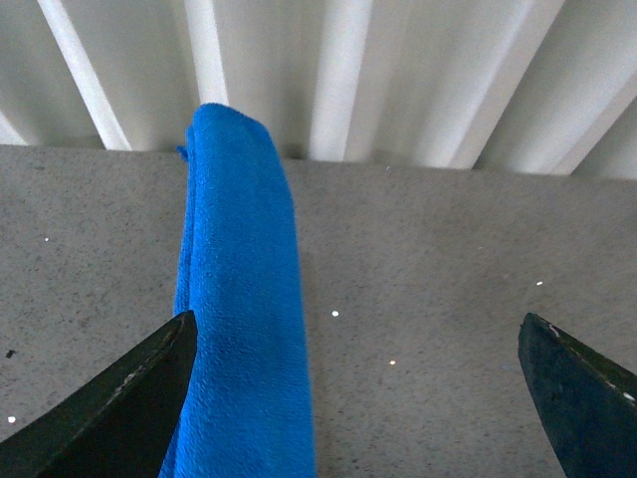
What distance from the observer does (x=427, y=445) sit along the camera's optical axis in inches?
13.81

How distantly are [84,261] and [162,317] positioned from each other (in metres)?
0.12

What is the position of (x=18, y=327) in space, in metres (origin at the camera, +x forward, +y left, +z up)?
(0.382, 0.292, -0.080)

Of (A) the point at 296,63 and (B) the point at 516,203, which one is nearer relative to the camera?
(A) the point at 296,63

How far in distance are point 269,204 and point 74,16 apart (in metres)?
0.28

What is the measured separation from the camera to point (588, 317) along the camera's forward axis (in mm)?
449

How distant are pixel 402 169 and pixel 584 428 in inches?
20.39

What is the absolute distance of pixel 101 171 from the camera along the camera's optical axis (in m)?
0.52

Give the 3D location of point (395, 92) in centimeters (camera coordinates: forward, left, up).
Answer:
(50.0, -9.7, 19.3)

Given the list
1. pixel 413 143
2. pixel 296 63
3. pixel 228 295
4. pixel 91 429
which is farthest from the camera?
pixel 413 143

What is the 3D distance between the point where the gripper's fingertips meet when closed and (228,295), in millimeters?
150

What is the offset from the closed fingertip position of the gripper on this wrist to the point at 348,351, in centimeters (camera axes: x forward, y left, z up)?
(29.6, -2.1, -8.5)

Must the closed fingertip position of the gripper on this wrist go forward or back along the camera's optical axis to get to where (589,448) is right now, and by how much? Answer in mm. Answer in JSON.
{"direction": "back", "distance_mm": 24}

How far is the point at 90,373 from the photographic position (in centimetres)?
36.1

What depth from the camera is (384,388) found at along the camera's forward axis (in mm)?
378

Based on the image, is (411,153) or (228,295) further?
(411,153)

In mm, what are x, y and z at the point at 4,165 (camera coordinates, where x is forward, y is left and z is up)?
(507, 405, 102)

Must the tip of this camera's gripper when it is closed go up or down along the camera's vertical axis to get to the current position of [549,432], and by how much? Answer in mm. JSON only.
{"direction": "down", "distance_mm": 21}

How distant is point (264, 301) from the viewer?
0.828ft

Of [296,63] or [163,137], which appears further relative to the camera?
[163,137]

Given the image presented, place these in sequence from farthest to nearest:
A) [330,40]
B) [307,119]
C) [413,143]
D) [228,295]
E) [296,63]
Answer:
[413,143] → [307,119] → [296,63] → [330,40] → [228,295]

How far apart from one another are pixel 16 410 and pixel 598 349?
0.57 metres

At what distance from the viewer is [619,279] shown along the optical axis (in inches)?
19.15

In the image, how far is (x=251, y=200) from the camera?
0.30 m

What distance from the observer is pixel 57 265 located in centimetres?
42.8

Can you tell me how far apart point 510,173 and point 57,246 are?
60.6 centimetres

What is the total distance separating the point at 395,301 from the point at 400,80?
10.60 inches
